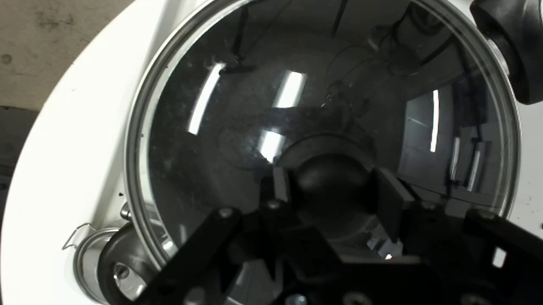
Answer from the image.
Query: What distance separates the spot at column 232, row 120 from the camera? Use cm. Roughly is fine. Leave out the unit.
Result: 21
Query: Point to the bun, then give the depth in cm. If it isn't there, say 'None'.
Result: None
Query: Do you have the lid in sight?
Result: Yes
Query: I'd like the distance from the camera to the spot at column 218, row 191. Use cm. Roughly is fine. Leave out the unit.
Result: 21
